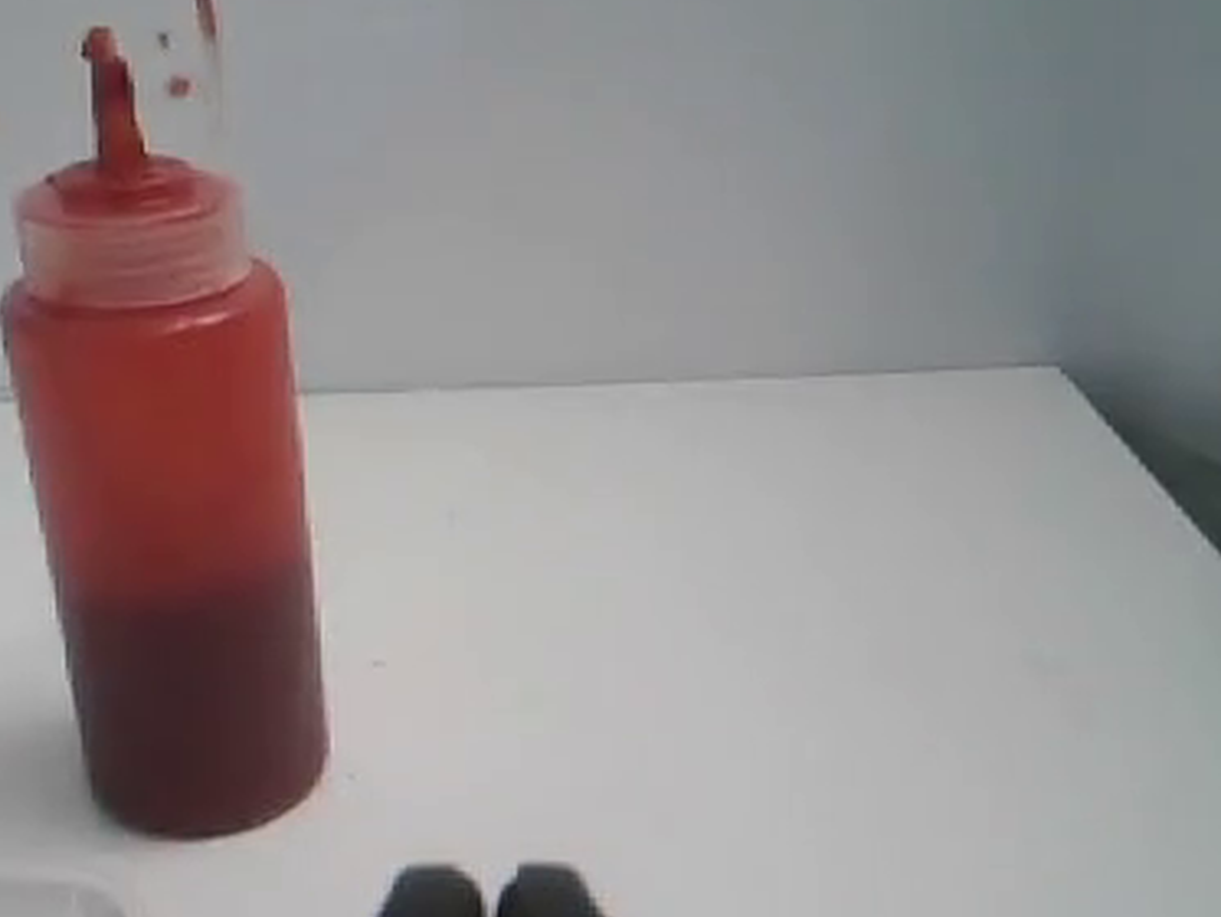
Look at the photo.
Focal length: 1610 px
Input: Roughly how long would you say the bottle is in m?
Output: ~0.211 m
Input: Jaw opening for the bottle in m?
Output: ~0.068 m
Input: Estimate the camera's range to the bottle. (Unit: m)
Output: ~0.400 m
